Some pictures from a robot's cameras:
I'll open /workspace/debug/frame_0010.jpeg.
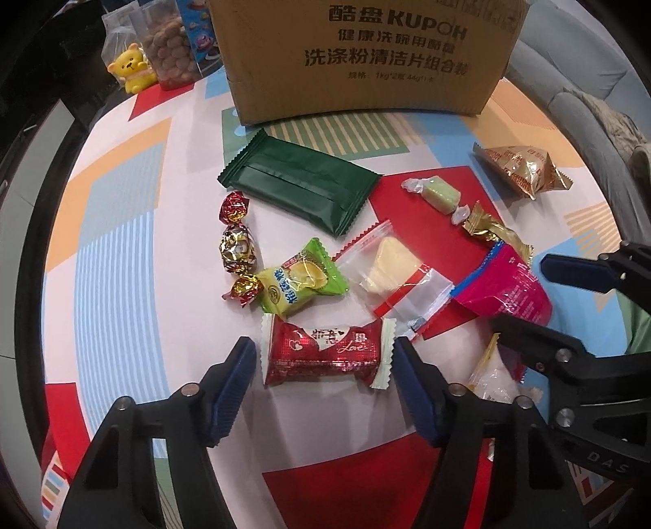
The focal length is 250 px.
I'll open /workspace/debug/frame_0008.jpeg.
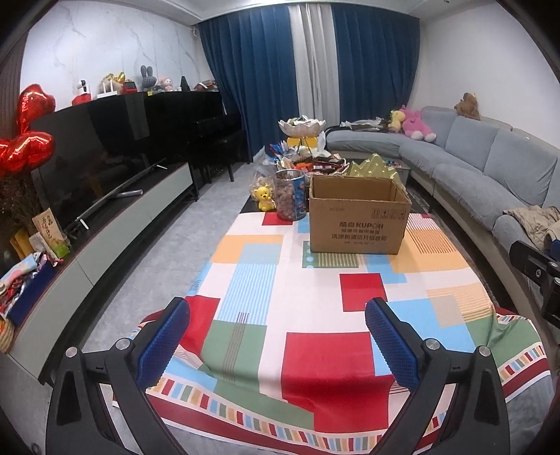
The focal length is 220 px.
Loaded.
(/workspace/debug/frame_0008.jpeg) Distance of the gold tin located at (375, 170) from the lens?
23.4 in
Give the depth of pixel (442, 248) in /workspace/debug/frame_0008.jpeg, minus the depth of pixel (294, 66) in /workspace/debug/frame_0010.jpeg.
14.5 in
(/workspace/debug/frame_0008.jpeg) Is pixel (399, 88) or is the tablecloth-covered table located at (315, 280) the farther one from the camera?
Pixel (399, 88)
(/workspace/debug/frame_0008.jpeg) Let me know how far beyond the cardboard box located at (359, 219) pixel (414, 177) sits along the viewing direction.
45.4 in
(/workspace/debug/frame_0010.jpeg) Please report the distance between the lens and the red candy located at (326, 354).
4.1 in
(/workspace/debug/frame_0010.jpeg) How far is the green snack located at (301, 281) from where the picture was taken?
4.6 in
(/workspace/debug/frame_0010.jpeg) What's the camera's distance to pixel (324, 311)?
5.1 in
